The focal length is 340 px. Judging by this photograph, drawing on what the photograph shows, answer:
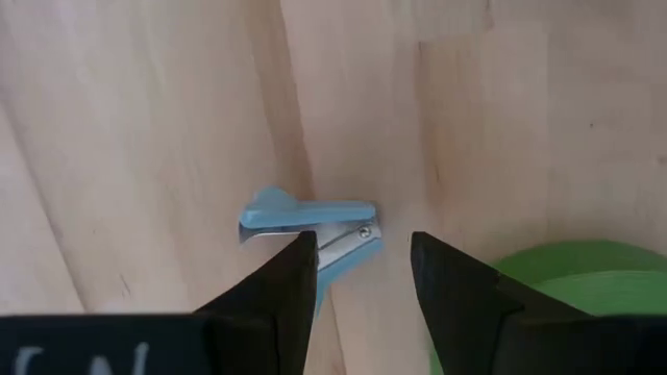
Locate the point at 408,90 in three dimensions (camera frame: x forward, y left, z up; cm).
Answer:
(12.8, -2.7, 3.8)

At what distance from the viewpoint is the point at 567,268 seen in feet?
0.394

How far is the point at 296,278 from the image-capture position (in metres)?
0.073

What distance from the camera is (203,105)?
0.459 feet

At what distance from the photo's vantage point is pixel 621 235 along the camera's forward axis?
0.133 metres

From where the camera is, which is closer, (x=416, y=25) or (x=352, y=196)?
(x=416, y=25)

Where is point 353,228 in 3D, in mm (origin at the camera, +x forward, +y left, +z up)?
(137, -7, -15)

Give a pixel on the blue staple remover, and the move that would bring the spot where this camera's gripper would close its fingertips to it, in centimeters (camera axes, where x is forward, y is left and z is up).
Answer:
(311, 221), offset (2.0, 2.0, 0.7)

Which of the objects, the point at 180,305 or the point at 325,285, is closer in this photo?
the point at 325,285

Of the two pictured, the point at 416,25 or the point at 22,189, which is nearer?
the point at 416,25

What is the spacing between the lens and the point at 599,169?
127 millimetres

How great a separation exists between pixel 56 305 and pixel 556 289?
241mm

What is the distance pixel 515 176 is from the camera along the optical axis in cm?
13.2

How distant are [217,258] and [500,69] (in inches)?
5.70

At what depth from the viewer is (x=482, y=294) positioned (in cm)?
6.6

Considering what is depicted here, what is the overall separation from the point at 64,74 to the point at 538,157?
0.199m

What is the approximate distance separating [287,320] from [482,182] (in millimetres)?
101

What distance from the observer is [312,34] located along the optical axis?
12.7 centimetres
